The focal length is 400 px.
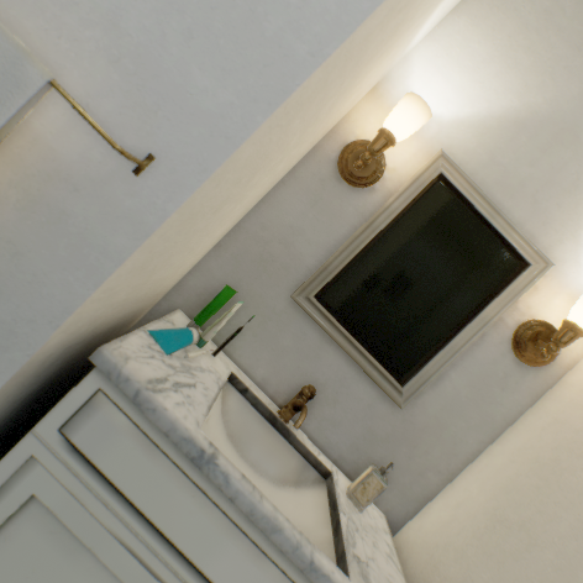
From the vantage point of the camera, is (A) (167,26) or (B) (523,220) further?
(B) (523,220)

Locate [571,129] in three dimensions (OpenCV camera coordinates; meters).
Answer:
(0.87, -0.51, 1.19)

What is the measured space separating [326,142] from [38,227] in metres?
0.84

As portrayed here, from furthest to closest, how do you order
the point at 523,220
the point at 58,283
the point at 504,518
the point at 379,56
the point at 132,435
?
the point at 523,220 → the point at 504,518 → the point at 379,56 → the point at 132,435 → the point at 58,283

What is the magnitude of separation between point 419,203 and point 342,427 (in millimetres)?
753

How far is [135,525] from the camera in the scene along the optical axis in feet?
2.64

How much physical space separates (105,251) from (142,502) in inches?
19.5

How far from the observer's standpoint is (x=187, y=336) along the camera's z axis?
3.40ft

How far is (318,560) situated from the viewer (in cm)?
80

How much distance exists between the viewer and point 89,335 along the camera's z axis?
3.01ft

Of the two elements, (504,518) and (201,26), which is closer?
(201,26)

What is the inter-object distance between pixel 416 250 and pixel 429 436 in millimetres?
597

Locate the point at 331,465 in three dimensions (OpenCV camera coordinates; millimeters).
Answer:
(126, 540, 1283)

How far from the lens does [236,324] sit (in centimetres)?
127

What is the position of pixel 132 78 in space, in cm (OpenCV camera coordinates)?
(-27, -37, 66)

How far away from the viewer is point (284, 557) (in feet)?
2.65

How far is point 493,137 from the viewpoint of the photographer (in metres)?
1.20

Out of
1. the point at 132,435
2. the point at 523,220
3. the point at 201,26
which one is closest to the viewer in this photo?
the point at 201,26

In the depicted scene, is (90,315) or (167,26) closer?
(167,26)

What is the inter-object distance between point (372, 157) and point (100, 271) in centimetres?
86

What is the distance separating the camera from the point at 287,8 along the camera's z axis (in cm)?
64

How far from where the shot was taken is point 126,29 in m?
0.65

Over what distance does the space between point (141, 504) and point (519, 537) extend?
886 millimetres
